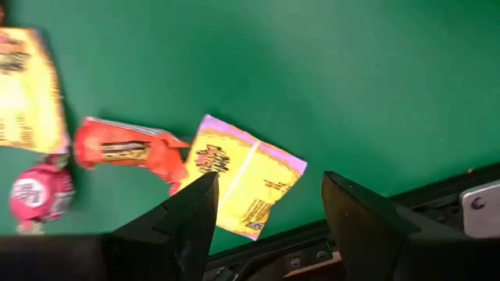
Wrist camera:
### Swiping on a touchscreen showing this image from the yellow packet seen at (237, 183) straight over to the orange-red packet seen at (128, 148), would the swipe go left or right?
left

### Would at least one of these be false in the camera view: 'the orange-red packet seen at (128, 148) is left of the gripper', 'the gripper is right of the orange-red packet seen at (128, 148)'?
no

